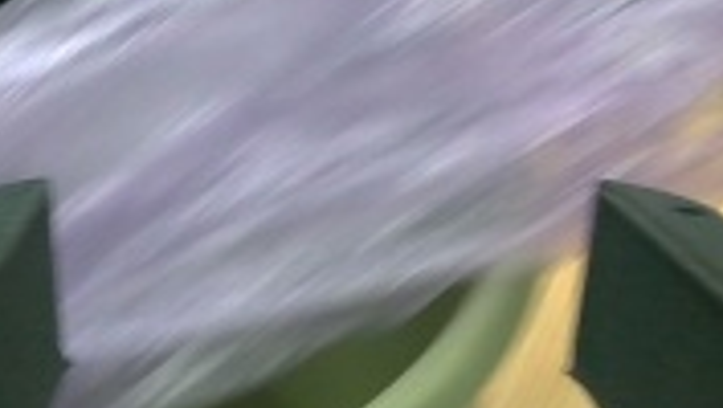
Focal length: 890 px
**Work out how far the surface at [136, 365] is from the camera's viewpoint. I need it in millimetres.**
156 millimetres

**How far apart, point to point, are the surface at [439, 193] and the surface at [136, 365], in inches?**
2.5 inches

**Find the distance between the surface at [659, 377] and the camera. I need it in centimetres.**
9.2 centimetres

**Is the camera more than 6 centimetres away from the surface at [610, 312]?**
yes

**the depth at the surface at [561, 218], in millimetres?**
169 millimetres

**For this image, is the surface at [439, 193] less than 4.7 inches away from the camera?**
no

